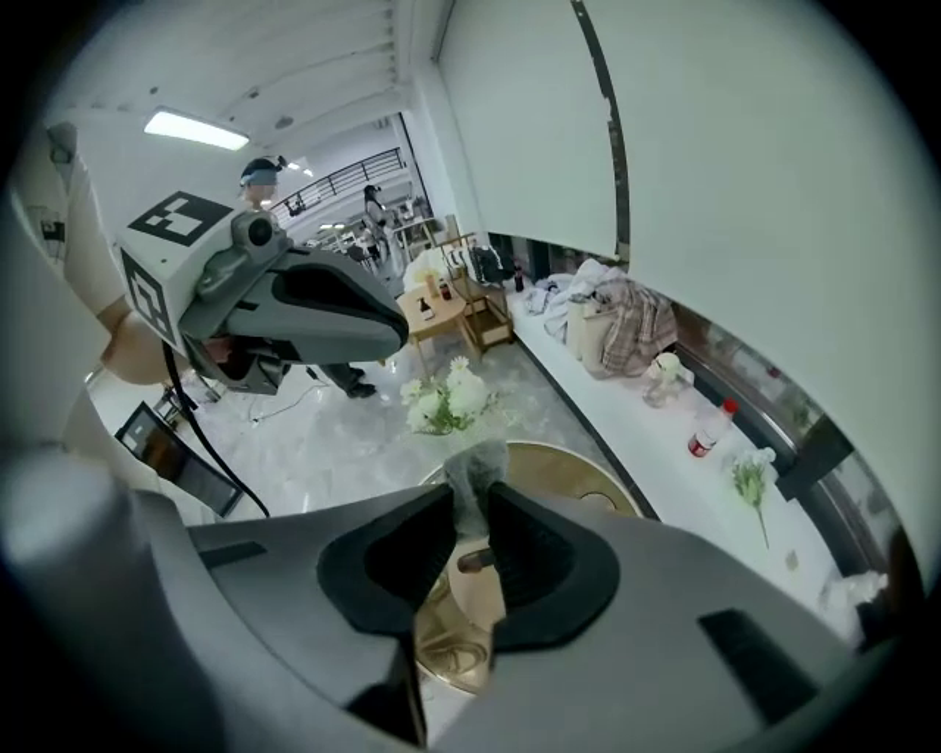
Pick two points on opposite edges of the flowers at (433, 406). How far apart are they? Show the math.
True size ≈ 15.4 cm
Edge pixels: (406, 421), (483, 381)
Size in the image = √((483 − 406)² + (421 − 381)²) = 87 px
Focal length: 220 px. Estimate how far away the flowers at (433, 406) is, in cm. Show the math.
Depth = focal length × true size / size in the image = 220 × 15.4 / 87 = 38.9 cm
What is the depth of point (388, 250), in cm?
350.3
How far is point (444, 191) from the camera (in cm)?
212.7
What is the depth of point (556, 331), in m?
0.952
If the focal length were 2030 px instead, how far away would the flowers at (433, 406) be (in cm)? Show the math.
Depth = focal length × true size / size in the image = 2030 × 15.4 / 87 = 359.3 cm
